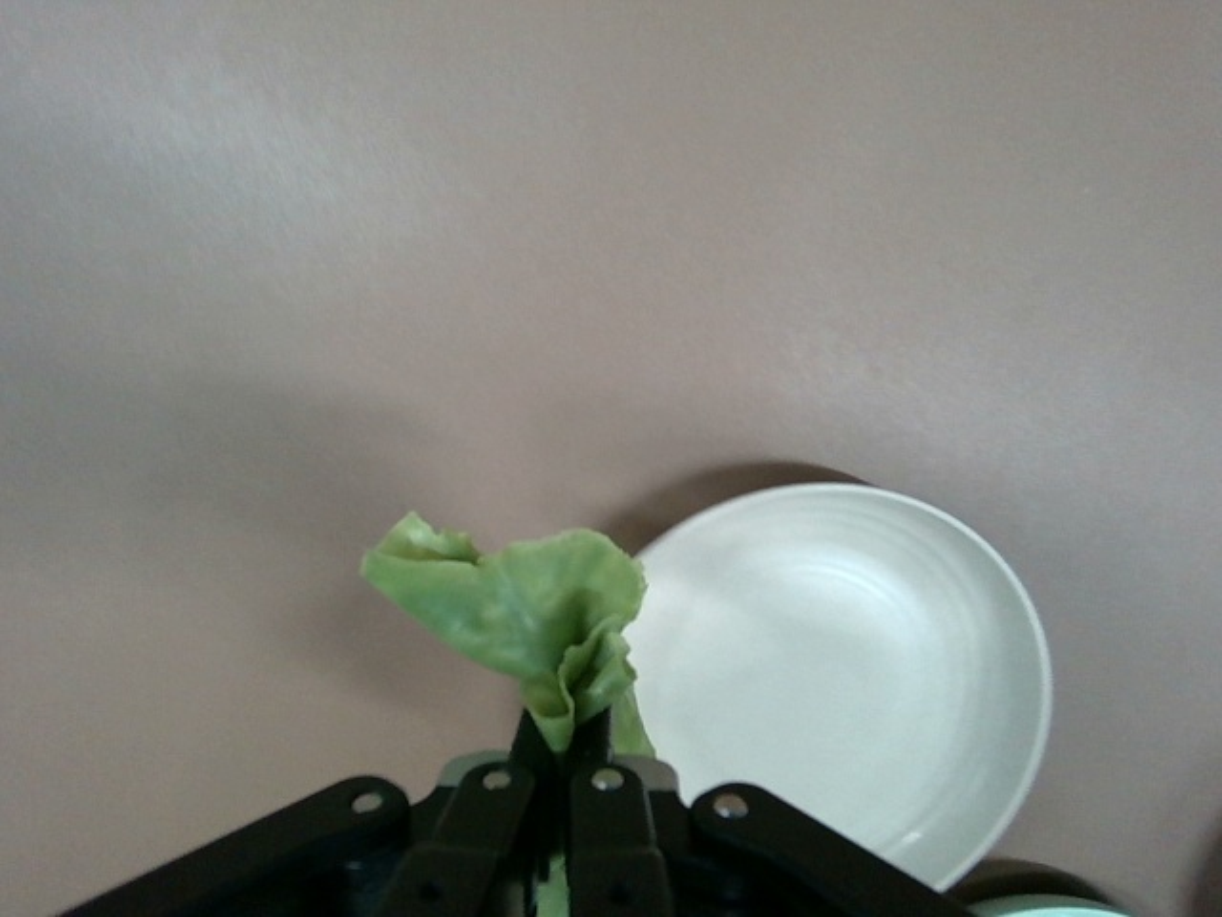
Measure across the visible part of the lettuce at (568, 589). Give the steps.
Physical size ≈ 3.5 cm
Endpoints: (495, 670), (612, 542)
Size in the image = sqrt((612 - 495)^2 + (670 - 542)^2) = 173 px
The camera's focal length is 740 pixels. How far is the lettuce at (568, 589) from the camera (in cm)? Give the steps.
Distance from the camera = focal length * physical size / size in the image = 740 * 3.5 / 173 = 15.0 cm
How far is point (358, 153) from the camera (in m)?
0.260
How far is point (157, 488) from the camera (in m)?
0.276
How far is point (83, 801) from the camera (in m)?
0.298
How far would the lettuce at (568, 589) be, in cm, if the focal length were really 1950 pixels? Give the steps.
Distance from the camera = focal length * physical size / size in the image = 1950 * 3.5 / 173 = 39.5 cm
